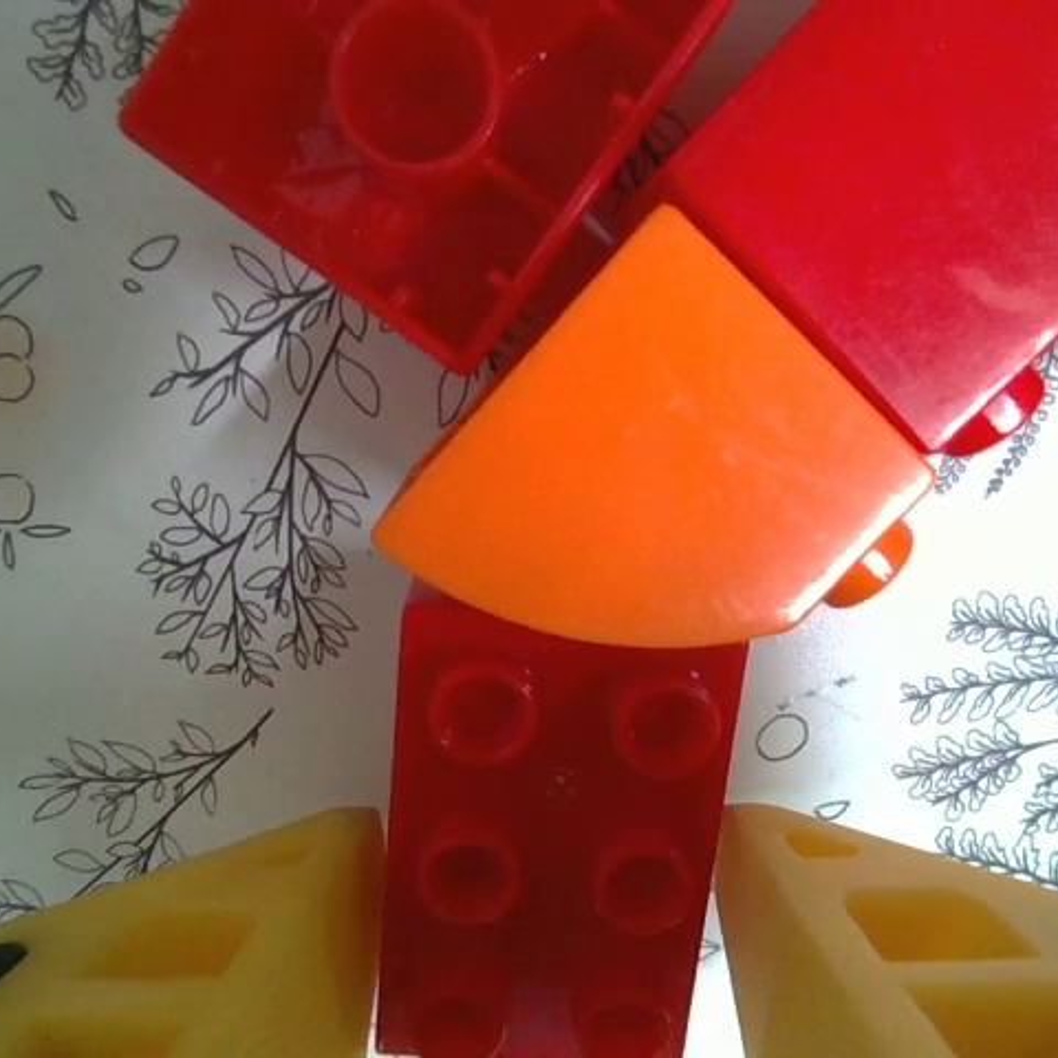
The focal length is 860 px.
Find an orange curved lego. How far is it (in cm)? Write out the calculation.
Location: (673, 474)
Opposite edges: (548, 632), (810, 349)
Apparent size = √((810 − 548)² + (632 − 349)²) = 386 px
True size ≈ 2.8 cm
Distance = focal length × true size / apparent size = 860 × 2.8 / 386 = 6.2 cm
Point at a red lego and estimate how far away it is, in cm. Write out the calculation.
Location: (560, 770)
Opposite edges: (391, 817), (711, 868)
Apparent size = √((711 − 391)² + (868 − 817)²) = 324 px
True size ≈ 3.1 cm
Distance = focal length × true size / apparent size = 860 × 3.1 / 324 = 8.2 cm
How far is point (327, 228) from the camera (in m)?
0.066
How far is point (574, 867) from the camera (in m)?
0.082
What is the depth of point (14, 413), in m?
0.089
